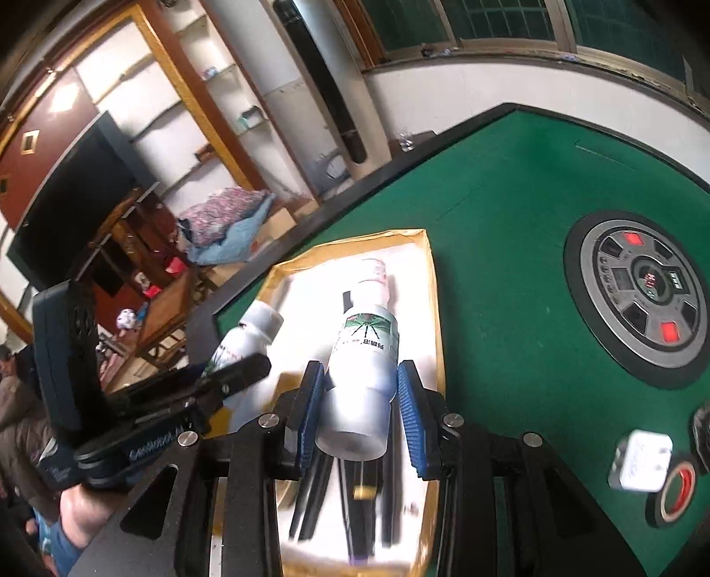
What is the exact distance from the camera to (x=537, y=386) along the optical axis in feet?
0.534

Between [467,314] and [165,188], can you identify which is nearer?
[467,314]

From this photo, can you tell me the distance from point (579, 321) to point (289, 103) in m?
2.040

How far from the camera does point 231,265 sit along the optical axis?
1457mm

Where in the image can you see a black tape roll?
(672, 492)

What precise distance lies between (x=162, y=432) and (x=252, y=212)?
1.604 meters

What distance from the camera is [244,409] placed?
0.228m

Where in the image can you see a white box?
[639,459]

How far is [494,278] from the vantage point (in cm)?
23.2

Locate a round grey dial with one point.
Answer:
[644, 283]

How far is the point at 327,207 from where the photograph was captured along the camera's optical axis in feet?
1.377

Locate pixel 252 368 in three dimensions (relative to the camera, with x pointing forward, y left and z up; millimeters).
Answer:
(158, 64, -40)

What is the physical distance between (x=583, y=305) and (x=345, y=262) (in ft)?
0.781

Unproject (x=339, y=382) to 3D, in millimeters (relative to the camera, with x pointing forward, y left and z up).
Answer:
(110, 7, -33)

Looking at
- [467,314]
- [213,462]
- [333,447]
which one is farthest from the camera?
[467,314]

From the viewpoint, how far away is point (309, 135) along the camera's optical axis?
172.3 cm

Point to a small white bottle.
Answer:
(375, 277)

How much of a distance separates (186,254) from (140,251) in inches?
13.95

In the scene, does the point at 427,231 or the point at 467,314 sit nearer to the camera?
the point at 467,314

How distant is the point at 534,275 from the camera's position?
216 mm

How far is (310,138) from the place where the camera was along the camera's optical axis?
1.739 metres
